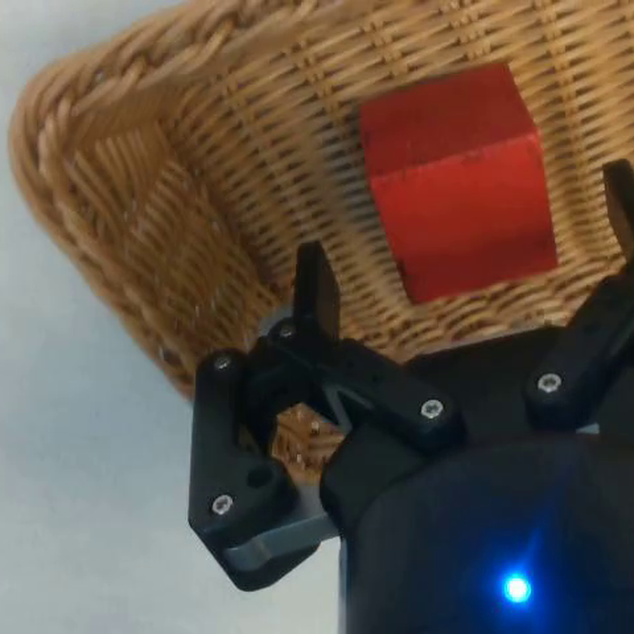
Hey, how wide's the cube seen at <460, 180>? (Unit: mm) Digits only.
48

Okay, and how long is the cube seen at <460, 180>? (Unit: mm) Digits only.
70

